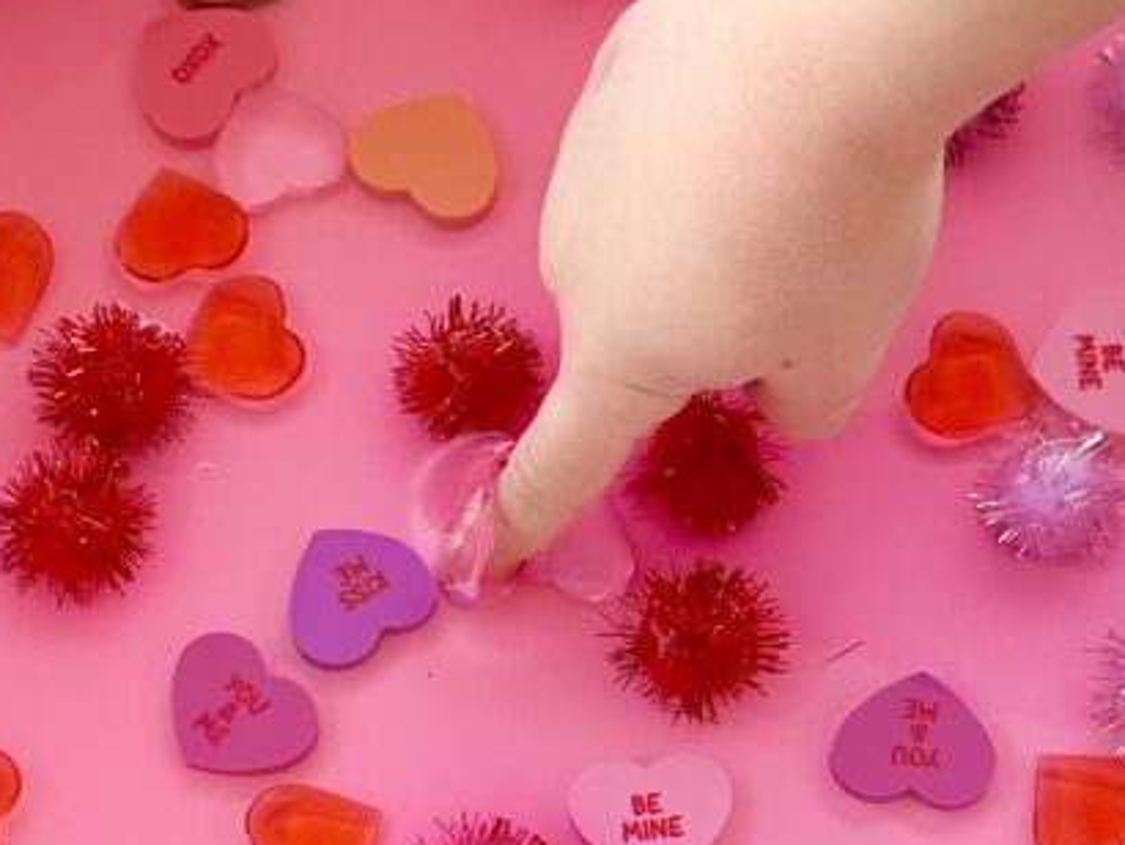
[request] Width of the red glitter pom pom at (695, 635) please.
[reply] ~0.022 m
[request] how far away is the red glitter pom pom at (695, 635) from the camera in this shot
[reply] ~0.480 m
